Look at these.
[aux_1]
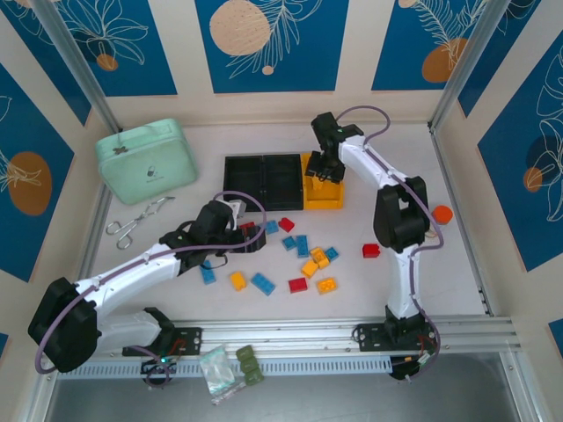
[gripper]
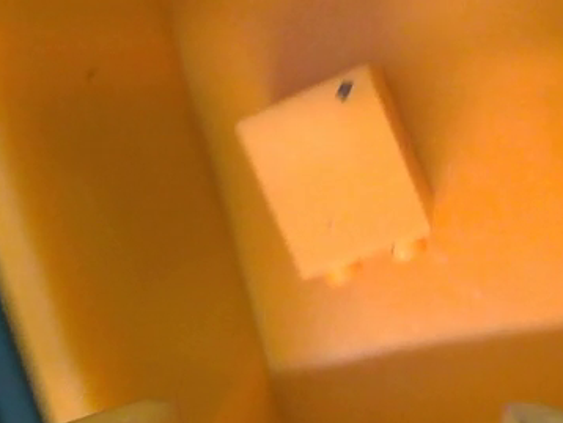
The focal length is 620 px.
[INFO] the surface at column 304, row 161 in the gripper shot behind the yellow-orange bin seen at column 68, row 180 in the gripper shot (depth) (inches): 0.8
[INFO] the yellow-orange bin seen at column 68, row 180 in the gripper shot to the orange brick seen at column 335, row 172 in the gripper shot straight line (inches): 2.1
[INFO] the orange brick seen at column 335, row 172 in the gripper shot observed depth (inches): 5.2
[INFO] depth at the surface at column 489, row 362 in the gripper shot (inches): 6.5
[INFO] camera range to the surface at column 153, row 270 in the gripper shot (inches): 5.3
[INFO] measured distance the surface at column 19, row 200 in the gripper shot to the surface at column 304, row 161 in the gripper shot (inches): 2.3
